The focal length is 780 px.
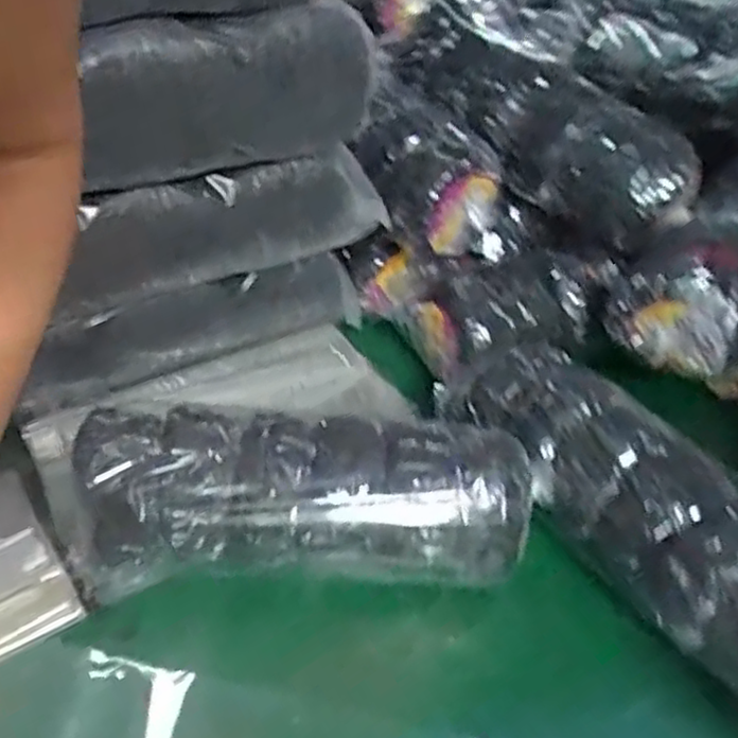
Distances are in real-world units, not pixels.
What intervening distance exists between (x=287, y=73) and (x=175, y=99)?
13.9cm

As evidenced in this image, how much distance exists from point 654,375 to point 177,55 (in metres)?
0.761

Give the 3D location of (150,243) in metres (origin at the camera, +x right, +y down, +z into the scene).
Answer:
(-0.284, -0.163, 1.006)

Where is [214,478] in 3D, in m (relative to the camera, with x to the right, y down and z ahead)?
(-0.177, 0.126, 0.886)

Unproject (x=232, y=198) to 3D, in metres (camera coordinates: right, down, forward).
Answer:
(-0.184, -0.230, 1.051)

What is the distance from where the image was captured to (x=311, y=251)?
1176mm

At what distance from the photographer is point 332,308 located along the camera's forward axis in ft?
4.282

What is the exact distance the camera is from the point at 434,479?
89.8cm

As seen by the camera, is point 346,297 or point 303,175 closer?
point 303,175

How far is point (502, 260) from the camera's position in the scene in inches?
52.55

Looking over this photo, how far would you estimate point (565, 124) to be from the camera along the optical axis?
4.107 feet

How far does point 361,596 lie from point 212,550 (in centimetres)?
22.7

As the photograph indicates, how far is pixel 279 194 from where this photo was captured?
1096mm

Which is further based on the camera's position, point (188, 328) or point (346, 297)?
point (346, 297)

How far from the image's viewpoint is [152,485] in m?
0.878

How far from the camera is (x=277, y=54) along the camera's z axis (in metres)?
0.910

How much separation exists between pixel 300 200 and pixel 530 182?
421 millimetres

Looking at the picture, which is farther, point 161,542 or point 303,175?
point 303,175

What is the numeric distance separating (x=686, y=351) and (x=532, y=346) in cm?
21.7

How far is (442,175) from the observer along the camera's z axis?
111.4cm

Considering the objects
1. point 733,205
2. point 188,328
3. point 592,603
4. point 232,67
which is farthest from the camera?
point 733,205

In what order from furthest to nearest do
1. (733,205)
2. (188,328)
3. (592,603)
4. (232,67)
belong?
(733,205) > (188,328) > (592,603) > (232,67)

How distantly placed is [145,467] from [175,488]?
0.042 metres
